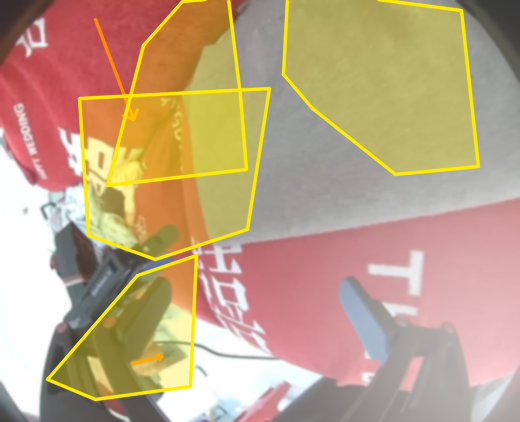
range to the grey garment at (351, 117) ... 11.3 centimetres.
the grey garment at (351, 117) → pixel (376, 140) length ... 2.4 centimetres.
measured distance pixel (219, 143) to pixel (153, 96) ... 24.9 centimetres.
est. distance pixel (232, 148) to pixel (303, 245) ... 12.2 centimetres.
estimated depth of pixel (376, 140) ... 10.4 centimetres.
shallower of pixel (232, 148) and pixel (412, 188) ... Pixel (412, 188).
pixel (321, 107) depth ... 12.7 centimetres.
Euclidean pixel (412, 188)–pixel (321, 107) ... 8.6 centimetres.
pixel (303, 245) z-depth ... 16.9 centimetres.
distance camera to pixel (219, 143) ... 21.8 centimetres.
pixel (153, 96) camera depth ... 31.2 centimetres.
